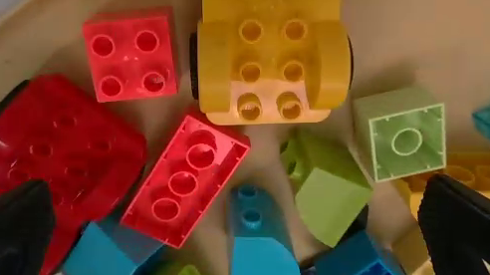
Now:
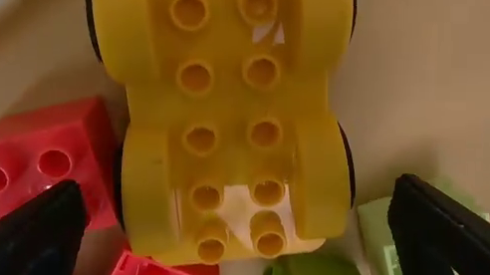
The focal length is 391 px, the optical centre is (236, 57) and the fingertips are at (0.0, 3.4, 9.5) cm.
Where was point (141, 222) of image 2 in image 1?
[208, 85]
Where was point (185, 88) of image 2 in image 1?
out of view
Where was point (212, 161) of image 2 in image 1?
[257, 48]
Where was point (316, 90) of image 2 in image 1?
[332, 1]
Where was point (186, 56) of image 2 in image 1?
out of view
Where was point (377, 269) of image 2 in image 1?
[363, 147]
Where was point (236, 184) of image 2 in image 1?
[272, 66]
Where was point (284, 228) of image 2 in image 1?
[301, 102]
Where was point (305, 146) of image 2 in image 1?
[320, 40]
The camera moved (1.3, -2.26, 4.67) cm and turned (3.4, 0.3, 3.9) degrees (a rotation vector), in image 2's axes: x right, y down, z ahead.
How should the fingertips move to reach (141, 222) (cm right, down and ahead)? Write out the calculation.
Match in image 1: (208, 85)
Lens distortion: small
With the camera's turn undone = (208, 85) rotated by (-3.4, -0.3, -3.9) degrees = (209, 110)
Disparity in y = 110 − 222 = -112 px
Pixels from centre = 110 − 57 = 53 px
Depth = (focal length × move down − pixels from centre × move ahead) / disparity = (391 × (-2.26) − 53 × 4.67) / (-112) = (-883.66 − 247.51) / (-112) = -1131.17 / (-112) = 10.1 cm
Right of the camera = (x − centre x) × depth / focal length = (141 − 236) × 10.1 / 391 = -2.5 cm
Down from the camera = (y − centre y) × depth / focal length = (222 − 57) × 10.1 / 391 = 4.3 cm
Offset = (right, down, depth) − fingertips = (-2.5, 4.3, 10.1) − (0.0, 3.4, 9.5) = (-2.5, 0.9, 0.6) cm
Between the fingers? maybe
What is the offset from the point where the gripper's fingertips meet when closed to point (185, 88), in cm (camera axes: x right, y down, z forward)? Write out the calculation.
Match in image 1: out of view, so can't triangulate
Depth by eye ≈ 9.1 cm
Right of the camera = (x − centre x) × depth / focal length = (185 − 236) × 9.1 / 391 = -1.2 cm
Down from the camera = (y − centre y) × depth / focal length = (88 − 57) × 9.1 / 391 = 0.7 cm
Offset = (right, down, depth) − fingertips = (-1.2, 0.7, 9.1) − (0.0, 3.4, 9.5) = (-1.2, -2.7, -0.4) cm
Between the fingers? no
